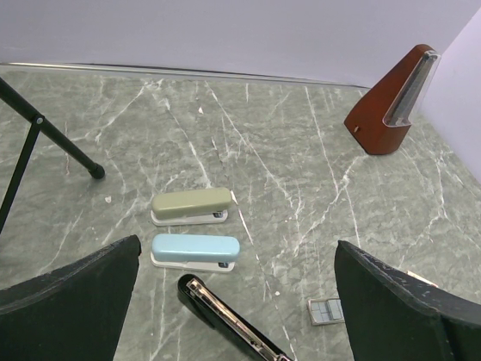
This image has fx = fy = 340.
Lining my fingers up with the black base rail located at column 25, row 108 takes a sideways move of 19.6 centimeters to the left.
The forward distance from the fingertips along the gripper's pointing direction to the stapler located at column 205, row 206 is 19.8 centimeters.
From where the picture was taken, the black base rail located at column 25, row 108 is about 29.7 centimeters away.
To reach the stapler located at column 205, row 206, the hand has to go left.
